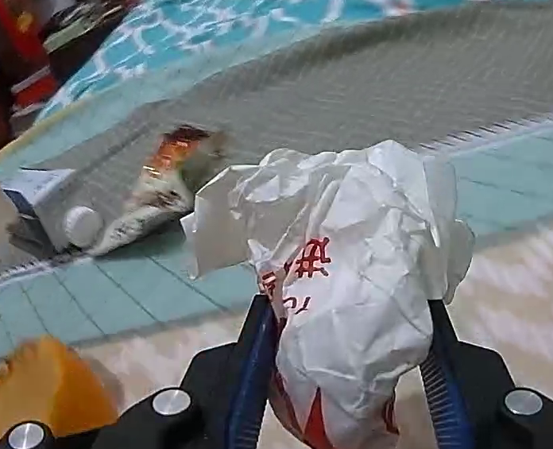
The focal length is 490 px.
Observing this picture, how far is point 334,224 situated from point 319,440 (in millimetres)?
52

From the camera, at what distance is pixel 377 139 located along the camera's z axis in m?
0.311

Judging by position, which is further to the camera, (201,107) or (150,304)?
(201,107)

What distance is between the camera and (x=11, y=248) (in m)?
0.381

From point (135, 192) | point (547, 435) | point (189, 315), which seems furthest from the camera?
point (135, 192)

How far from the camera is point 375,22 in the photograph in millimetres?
436

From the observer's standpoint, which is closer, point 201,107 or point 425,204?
point 425,204

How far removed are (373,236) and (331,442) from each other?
0.157ft

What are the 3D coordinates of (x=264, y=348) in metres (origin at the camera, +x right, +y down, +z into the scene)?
(-0.003, 0.026, 0.100)

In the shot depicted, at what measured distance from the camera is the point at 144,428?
0.243 feet

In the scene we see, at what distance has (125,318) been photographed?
0.261m

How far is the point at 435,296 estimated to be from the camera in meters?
0.102

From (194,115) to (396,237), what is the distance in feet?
1.232

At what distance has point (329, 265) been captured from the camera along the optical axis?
0.112 meters

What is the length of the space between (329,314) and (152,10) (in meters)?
1.110

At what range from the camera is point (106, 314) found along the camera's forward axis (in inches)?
10.66

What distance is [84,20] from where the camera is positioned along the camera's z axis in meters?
1.865

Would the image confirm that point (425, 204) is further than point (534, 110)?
No

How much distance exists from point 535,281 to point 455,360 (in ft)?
0.399

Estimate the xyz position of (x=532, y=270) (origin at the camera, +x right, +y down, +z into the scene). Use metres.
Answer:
(0.109, 0.021, 0.189)

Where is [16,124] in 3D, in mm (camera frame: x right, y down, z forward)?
(-1183, -424, 1950)

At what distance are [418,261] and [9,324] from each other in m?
0.295

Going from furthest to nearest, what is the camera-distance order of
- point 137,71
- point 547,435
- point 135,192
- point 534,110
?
point 137,71
point 135,192
point 534,110
point 547,435
